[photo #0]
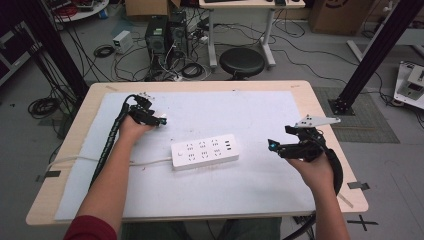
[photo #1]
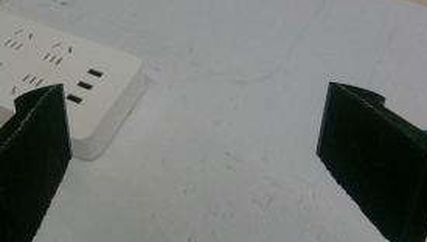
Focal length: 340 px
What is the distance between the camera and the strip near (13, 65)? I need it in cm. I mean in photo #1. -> roughly 24.8 cm
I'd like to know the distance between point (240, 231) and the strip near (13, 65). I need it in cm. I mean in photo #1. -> roughly 21.1 cm
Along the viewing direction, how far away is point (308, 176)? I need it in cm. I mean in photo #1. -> roughly 24.7 cm
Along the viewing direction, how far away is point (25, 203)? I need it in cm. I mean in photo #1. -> roughly 7.6 cm
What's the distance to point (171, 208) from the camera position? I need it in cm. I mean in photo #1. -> roughly 22.4 cm
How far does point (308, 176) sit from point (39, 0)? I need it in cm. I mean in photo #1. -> roughly 32.0 cm
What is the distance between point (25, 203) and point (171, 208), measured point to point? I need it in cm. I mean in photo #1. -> roughly 15.4 cm
